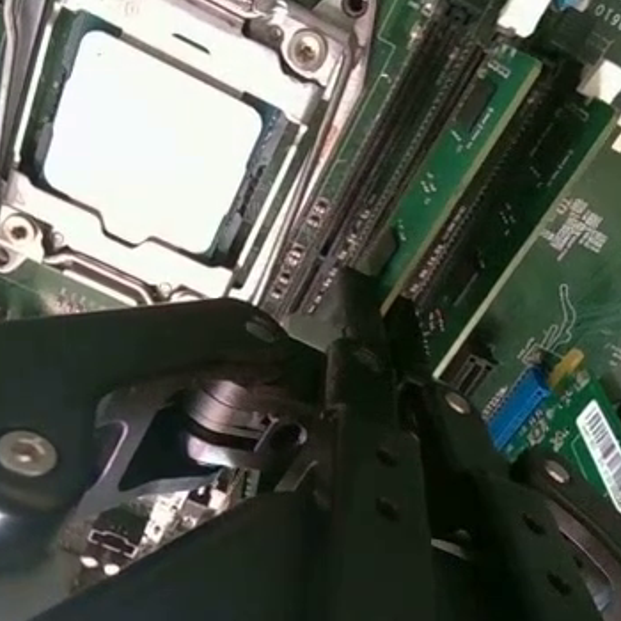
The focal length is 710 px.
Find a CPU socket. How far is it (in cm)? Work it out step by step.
Pixel: (169, 128)
Endpoints: (1, 85), (326, 161)
Size in pixels = sqrt((326 - 1)^2 + (161 - 85)^2) = 334 px
Real size ≈ 7.6 cm
Depth = focal length * real size / size in pixels = 710 * 7.6 / 334 = 16.2 cm
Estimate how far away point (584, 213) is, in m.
0.169
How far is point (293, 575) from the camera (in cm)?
7.8
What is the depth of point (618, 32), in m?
0.149
